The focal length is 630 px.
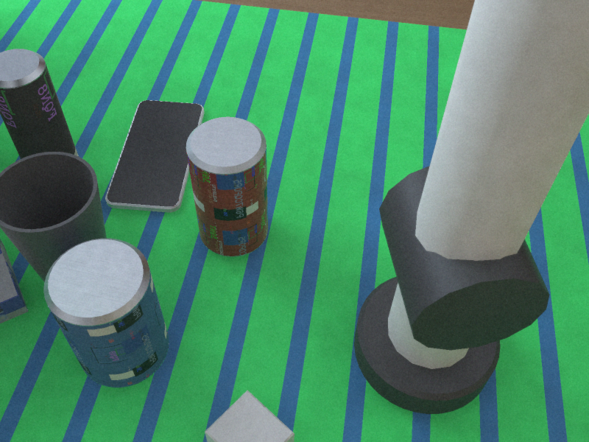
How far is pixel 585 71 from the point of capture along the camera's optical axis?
267 millimetres

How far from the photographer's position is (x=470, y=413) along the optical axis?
0.505 meters

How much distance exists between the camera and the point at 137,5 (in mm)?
845

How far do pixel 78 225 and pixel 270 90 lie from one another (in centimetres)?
33.4

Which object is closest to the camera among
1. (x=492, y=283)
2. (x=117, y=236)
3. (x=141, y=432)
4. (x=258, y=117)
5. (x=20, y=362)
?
(x=492, y=283)

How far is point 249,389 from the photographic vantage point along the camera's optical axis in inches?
20.21

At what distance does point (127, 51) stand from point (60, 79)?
0.293 feet

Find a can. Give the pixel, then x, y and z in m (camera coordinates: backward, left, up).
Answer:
[32,105], at (-0.561, 0.234, 0.103)

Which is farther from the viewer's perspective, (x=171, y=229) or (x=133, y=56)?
(x=133, y=56)

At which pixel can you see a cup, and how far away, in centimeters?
(49, 203), 54.9 centimeters

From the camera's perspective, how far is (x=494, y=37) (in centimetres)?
27.1

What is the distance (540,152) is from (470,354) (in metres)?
0.239

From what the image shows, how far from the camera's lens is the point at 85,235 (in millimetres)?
500

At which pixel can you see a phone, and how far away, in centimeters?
(154, 158), 66.0 centimeters

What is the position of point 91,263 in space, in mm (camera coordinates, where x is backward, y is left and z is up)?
(-454, 146, -30)

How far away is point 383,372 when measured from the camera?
0.488m

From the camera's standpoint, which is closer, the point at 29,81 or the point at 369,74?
the point at 29,81

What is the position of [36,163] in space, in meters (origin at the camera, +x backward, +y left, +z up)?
(-0.517, 0.211, 0.047)

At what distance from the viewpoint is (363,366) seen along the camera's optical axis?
51.1 centimetres

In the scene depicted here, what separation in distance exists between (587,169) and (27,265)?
57.6cm
